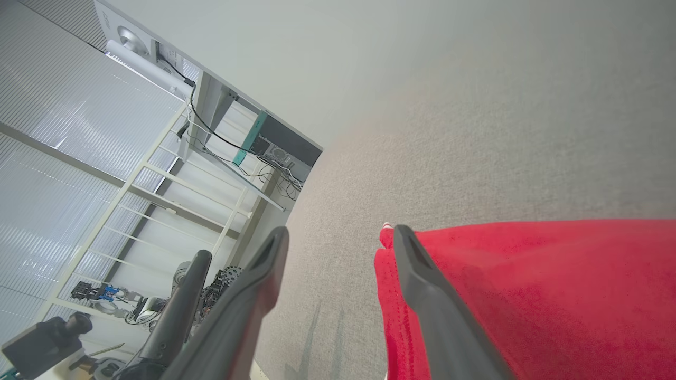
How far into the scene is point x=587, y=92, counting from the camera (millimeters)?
Roughly 146 mm
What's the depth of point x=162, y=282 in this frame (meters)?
Roughly 1.983 m
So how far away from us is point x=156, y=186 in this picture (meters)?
Roughly 1.976 m
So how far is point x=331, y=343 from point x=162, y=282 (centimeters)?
Roughly 223.4 cm
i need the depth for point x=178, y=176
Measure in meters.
Roughly 2.064 m
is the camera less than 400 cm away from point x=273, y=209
Yes
